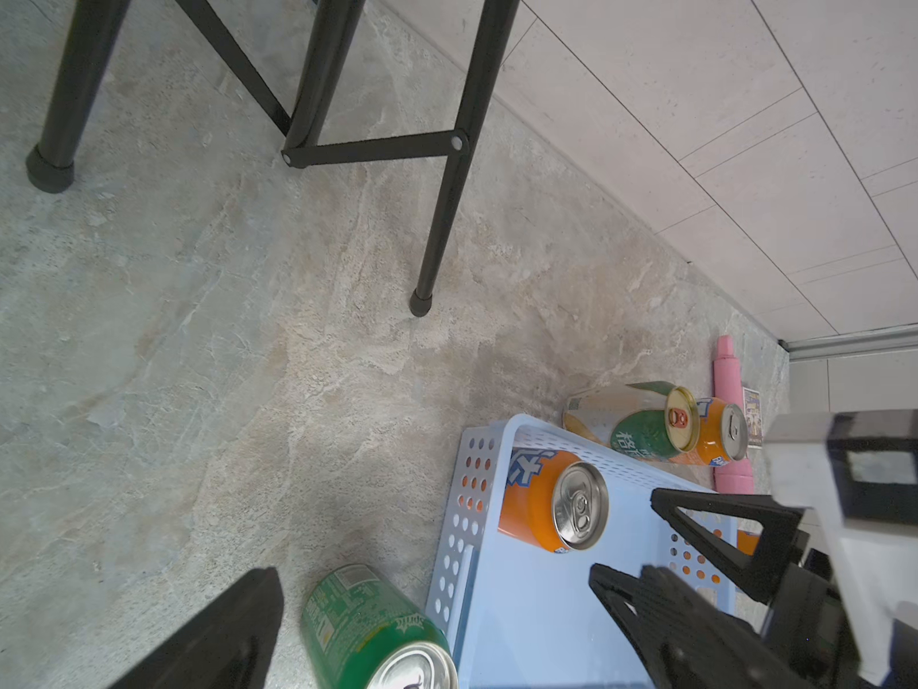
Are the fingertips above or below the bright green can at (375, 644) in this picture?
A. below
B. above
B
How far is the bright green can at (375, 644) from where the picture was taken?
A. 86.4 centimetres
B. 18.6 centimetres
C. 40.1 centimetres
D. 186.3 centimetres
B
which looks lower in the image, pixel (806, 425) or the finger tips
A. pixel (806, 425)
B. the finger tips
B
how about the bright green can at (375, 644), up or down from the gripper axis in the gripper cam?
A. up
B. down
B
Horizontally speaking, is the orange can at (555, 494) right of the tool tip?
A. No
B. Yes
B
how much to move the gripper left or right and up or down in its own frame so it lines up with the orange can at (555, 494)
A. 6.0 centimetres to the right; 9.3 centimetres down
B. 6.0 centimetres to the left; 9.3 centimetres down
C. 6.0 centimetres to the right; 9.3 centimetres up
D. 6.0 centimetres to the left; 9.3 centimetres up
A
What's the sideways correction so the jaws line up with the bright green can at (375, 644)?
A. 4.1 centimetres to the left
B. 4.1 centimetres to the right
A
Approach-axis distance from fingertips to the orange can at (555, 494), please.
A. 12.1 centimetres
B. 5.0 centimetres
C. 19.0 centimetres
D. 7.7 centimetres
A
